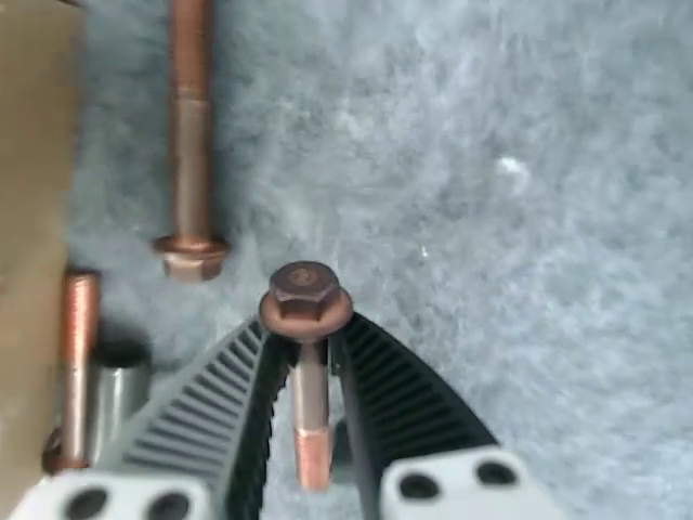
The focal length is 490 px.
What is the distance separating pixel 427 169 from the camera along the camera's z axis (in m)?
0.131

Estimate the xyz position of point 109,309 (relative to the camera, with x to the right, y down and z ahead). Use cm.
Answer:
(-7.3, 1.5, 15.2)

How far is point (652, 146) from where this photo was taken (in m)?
0.125

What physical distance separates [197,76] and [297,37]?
2.7cm

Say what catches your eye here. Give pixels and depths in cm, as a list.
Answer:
- copper bolt (309,374): 11.8 cm
- cardboard box wall (33,195): 12.2 cm
- grey sleeve (117,379): 14.2 cm

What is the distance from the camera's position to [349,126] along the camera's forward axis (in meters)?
0.129

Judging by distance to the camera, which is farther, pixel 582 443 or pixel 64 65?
pixel 582 443

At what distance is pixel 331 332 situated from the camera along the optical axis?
0.109 m

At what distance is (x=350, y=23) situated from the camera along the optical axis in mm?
120

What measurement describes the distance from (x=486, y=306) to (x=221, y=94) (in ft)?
0.309

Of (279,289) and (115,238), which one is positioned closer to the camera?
(279,289)

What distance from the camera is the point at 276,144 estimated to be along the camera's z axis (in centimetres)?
13.1

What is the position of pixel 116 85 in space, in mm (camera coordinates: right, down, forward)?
(-60, -46, 128)

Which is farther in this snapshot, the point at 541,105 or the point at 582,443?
the point at 582,443

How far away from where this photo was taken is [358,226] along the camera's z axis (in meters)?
0.138

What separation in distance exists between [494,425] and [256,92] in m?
0.123

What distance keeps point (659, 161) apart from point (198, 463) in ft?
0.422

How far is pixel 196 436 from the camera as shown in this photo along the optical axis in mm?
84
